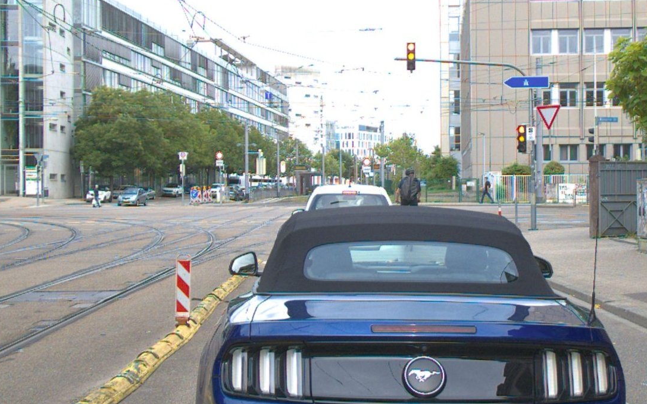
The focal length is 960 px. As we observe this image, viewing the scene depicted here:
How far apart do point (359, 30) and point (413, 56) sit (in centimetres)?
274

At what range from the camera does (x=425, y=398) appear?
11.1ft

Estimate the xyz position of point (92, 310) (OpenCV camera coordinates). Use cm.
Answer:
(-281, 126, 1194)

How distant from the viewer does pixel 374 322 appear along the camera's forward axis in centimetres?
377

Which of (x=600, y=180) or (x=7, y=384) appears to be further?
(x=600, y=180)

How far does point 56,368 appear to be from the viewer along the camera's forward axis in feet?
26.7

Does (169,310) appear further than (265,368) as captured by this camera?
Yes

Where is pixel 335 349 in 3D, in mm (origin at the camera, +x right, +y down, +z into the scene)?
(49, 531, 3643)

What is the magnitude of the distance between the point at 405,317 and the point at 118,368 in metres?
4.92

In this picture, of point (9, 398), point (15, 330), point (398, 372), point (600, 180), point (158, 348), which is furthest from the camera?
point (600, 180)

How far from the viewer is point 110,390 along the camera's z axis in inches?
268

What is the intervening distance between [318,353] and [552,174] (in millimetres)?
67136

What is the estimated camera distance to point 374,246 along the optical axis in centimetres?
452

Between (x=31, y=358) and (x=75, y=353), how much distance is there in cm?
39

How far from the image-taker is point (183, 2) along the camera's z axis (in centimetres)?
2092

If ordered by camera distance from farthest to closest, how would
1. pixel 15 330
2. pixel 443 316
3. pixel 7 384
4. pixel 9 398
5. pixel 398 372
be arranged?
pixel 15 330, pixel 7 384, pixel 9 398, pixel 443 316, pixel 398 372

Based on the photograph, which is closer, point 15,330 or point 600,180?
point 15,330

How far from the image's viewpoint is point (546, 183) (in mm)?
68206

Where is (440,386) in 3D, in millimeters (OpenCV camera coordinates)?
(433, 649, 3534)

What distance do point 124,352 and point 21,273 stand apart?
8.80m

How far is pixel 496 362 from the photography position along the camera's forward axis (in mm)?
3502

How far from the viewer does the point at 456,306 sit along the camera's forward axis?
3953mm

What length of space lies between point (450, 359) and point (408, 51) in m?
26.2
